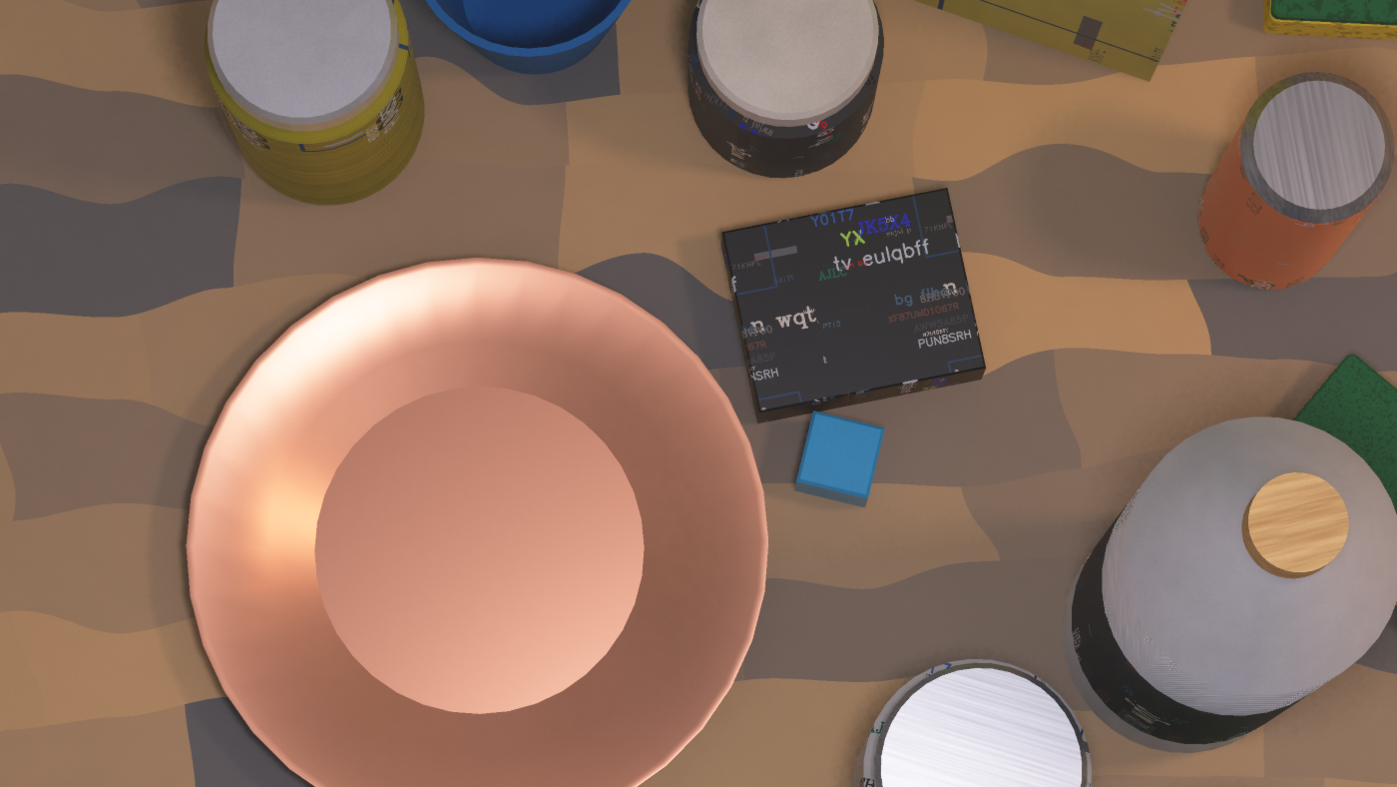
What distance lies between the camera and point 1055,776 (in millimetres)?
1521

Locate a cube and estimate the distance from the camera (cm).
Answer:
(839, 458), 164.9 cm

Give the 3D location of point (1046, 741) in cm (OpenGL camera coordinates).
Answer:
(11.6, -11.6, -152.3)

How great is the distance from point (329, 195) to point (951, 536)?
0.851ft

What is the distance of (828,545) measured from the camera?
1.671 m

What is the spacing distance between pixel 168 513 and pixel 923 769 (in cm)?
31.9

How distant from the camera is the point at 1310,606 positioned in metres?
1.395

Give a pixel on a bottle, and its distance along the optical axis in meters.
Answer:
(1231, 585), 1.393 meters

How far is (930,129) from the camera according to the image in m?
1.696

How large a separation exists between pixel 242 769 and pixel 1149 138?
0.407 meters

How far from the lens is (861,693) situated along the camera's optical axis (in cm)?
166.3

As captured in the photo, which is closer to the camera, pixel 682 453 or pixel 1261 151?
pixel 1261 151

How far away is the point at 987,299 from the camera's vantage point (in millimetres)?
1686

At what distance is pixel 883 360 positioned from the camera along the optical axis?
165.5 cm

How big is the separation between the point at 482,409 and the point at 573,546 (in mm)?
61

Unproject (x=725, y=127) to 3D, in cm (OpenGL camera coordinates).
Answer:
(1.0, 9.5, -163.4)

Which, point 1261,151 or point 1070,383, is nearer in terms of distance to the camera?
point 1261,151

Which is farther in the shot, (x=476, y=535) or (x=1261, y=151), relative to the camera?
(x=476, y=535)

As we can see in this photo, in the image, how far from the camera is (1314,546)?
1.359 m
